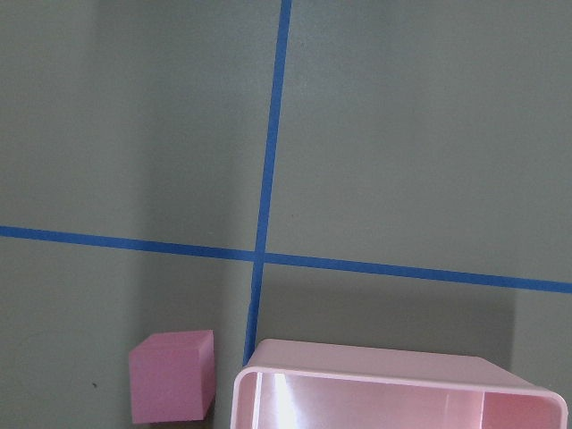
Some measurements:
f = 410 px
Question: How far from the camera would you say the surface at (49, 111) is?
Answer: 40.7 cm

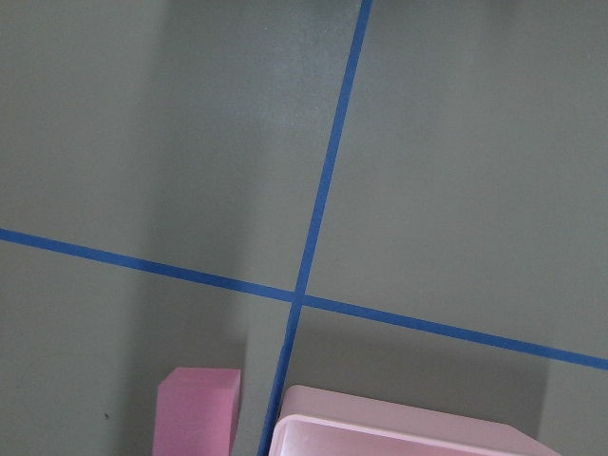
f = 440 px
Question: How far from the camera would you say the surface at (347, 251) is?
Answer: 42.2 cm

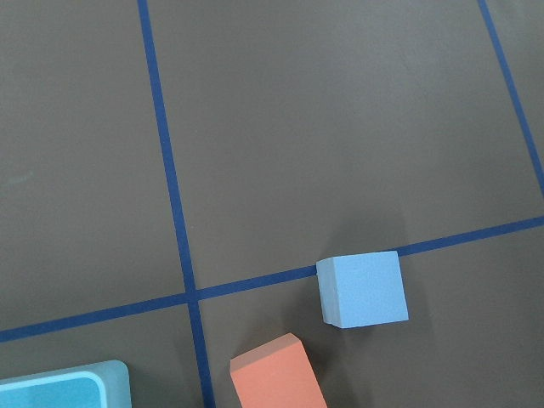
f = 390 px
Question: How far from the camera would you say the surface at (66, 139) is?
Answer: 39.0 cm

